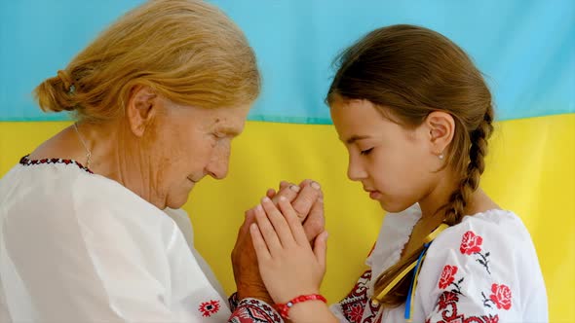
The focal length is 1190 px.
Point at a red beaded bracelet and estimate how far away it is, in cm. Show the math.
Pixel: (295, 301)
Endpoints: (276, 309), (321, 295)
Size in pixels = √((321 - 276)² + (309 - 295)²) = 47 px
Actual size ≈ 6.0 cm
Distance = focal length · actual size / size in pixels = 1190 · 6.0 / 47 = 151.9 cm
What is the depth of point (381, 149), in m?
1.54
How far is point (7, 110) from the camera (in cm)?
195.2
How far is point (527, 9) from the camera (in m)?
1.95
